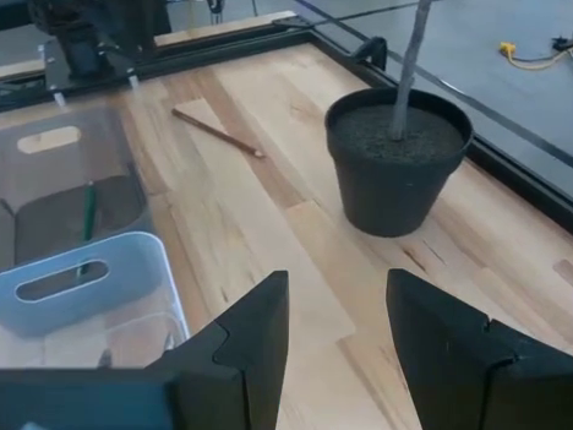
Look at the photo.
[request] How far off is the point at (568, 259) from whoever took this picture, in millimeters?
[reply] About 338 millimeters.
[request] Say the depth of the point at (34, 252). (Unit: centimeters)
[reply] About 37.8 centimeters.
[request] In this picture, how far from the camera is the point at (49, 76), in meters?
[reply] About 0.602 meters.
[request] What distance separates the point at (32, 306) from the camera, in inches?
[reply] About 11.1 inches.
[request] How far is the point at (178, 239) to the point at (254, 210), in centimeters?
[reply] About 7.9 centimeters.
